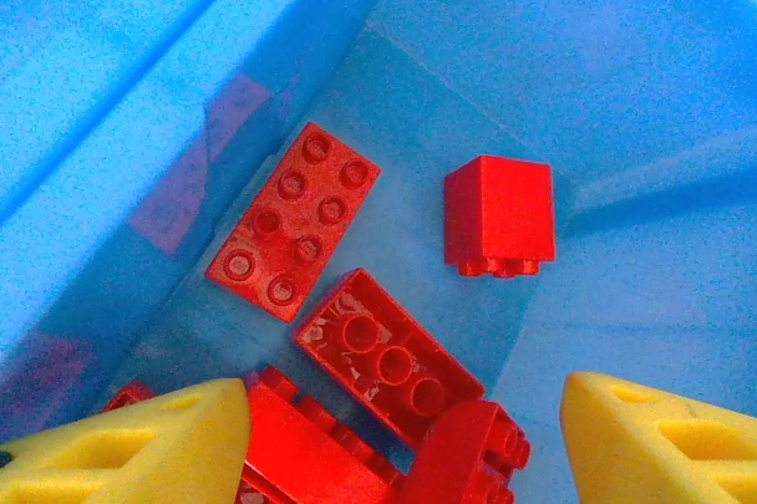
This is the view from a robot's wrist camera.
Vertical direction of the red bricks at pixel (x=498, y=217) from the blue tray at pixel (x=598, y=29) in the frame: down
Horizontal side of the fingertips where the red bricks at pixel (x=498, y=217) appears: right
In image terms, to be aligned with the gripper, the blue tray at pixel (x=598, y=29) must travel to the left.
